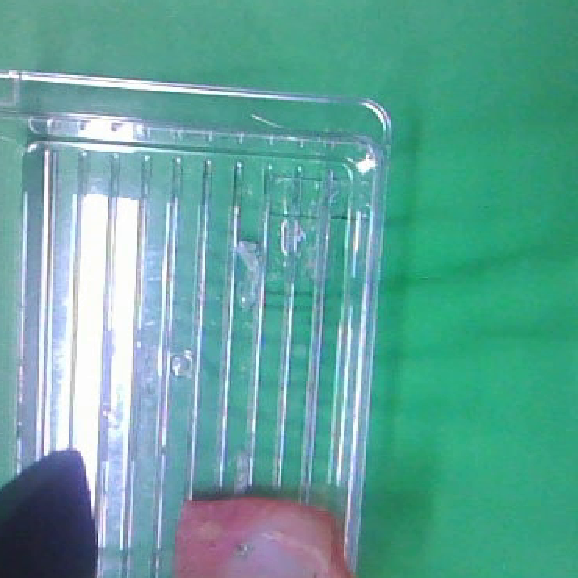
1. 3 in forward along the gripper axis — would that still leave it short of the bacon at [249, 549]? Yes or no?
yes
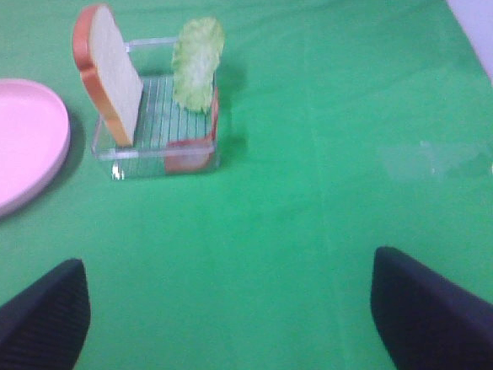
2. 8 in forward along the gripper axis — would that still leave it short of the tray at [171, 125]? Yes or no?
yes
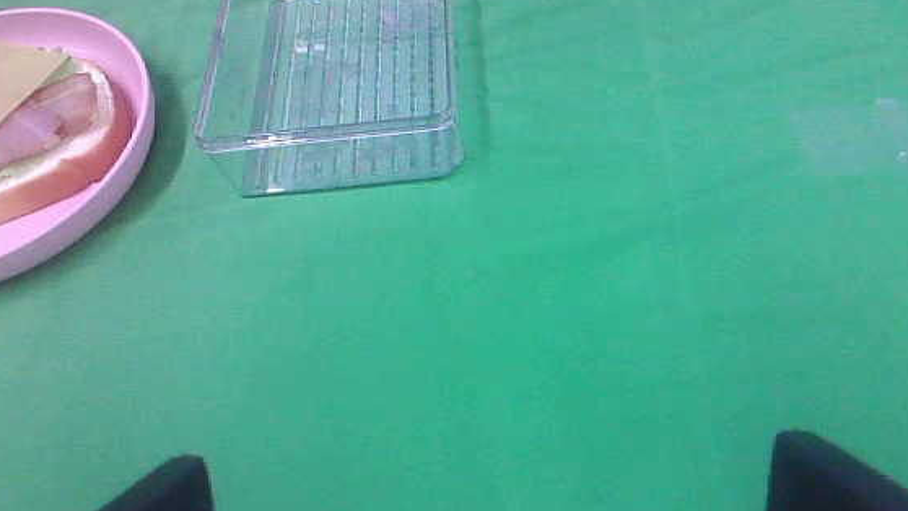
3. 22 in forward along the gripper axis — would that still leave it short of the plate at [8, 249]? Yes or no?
no
